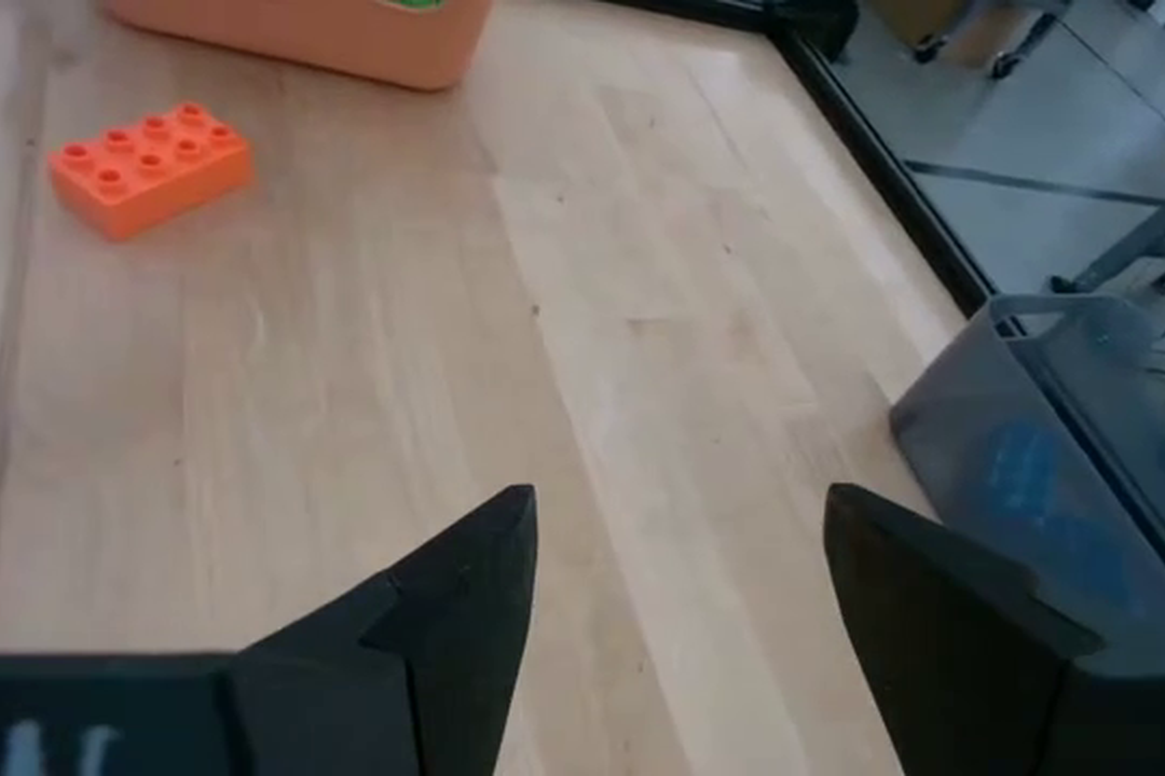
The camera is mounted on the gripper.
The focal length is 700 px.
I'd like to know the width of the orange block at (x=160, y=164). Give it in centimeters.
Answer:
3.8
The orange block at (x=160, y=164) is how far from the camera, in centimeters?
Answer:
26.6
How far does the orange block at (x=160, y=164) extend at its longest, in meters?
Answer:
0.067
